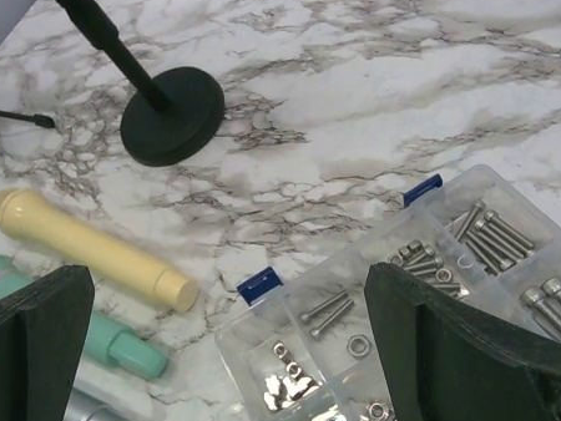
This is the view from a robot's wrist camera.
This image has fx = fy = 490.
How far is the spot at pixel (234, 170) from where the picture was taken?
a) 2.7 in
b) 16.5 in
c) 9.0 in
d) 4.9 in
b) 16.5 in

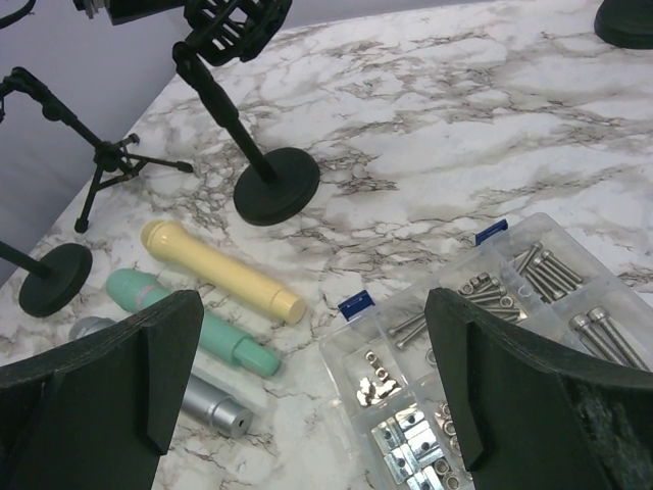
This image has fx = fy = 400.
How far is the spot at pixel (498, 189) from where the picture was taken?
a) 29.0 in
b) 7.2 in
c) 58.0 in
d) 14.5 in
d) 14.5 in

